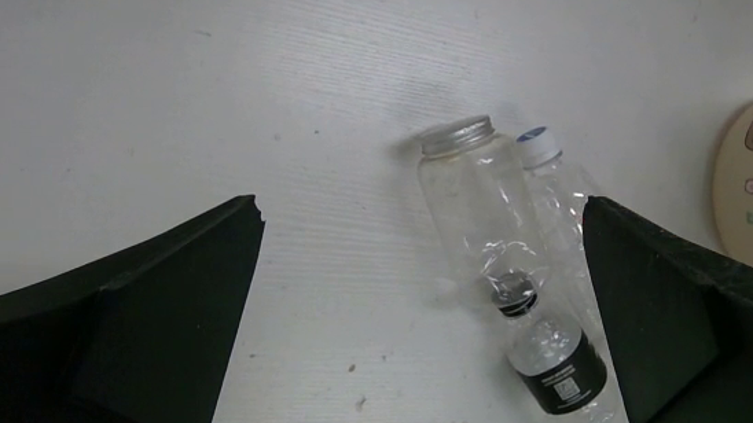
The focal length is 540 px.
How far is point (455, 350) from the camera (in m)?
0.42
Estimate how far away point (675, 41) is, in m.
0.52
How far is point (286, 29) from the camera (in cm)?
37.3
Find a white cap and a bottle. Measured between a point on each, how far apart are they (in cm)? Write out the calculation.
White cap: at (539, 147), depth: about 40.6 cm
Bottle: at (548, 350), depth: about 39.9 cm
Difference in the image plane: about 15.1 cm
Depth difference = 40.6 - 39.9 = 0.7 cm
Distance = sqrt(difference in the image plane^2 + depth difference^2) = sqrt(15.1^2 + 0.7^2) = 15.1 cm
